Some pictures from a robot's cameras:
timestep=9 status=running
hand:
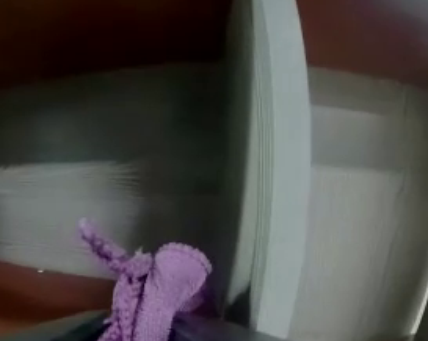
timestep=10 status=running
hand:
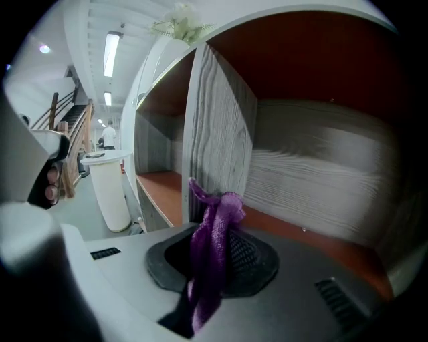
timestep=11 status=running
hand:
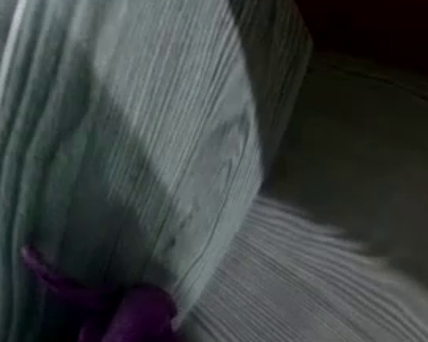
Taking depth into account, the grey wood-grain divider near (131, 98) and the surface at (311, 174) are 11.2 centimeters apart.
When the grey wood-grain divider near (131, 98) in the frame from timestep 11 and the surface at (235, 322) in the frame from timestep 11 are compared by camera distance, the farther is the surface at (235, 322) in the frame from timestep 11.
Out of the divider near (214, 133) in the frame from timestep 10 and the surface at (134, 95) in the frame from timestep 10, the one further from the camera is the surface at (134, 95) in the frame from timestep 10.
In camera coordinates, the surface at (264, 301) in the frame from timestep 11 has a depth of 13.7 centimeters.
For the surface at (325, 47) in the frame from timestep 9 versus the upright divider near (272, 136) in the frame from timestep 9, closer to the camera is the upright divider near (272, 136) in the frame from timestep 9.
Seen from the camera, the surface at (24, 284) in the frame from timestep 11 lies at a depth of 5.5 centimeters.
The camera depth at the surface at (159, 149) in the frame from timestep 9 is 20.5 centimeters.
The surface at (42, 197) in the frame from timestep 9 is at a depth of 19.5 centimeters.
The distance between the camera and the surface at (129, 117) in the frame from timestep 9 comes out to 20.3 centimeters.
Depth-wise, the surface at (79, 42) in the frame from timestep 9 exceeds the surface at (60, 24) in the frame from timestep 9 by 2.7 centimeters.
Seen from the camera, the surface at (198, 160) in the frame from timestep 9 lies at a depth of 20.7 centimeters.
